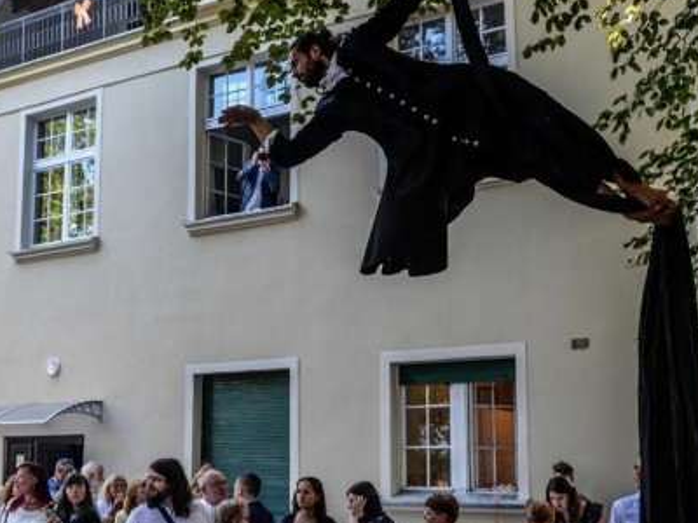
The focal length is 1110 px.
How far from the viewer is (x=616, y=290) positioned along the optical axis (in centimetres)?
1112

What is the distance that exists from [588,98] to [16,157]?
8511 mm

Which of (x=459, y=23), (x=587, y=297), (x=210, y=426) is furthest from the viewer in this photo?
(x=210, y=426)

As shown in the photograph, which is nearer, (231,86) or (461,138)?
(461,138)

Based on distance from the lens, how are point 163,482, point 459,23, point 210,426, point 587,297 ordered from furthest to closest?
1. point 210,426
2. point 587,297
3. point 163,482
4. point 459,23

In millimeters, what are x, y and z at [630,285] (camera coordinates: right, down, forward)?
(2685, 240, 11047)

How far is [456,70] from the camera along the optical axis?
150 inches

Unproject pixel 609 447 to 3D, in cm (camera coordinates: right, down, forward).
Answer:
(248, 179, 1086)

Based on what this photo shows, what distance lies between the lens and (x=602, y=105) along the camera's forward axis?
11.5 metres

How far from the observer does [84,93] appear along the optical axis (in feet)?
51.1

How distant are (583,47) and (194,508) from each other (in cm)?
652

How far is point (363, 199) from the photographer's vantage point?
12.7m

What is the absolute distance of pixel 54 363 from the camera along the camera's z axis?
14.9m

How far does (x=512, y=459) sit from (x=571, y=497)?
177cm

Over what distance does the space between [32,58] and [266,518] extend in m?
9.88

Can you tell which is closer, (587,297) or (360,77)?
(360,77)

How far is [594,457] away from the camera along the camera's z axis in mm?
10942

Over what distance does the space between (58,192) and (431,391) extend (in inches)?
263

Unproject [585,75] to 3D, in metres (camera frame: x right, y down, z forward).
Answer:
(2.35, -1.85, 11.66)

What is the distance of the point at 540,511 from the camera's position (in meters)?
7.81

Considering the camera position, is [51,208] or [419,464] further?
[51,208]

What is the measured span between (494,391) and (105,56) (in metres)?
7.37

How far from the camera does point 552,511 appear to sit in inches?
310
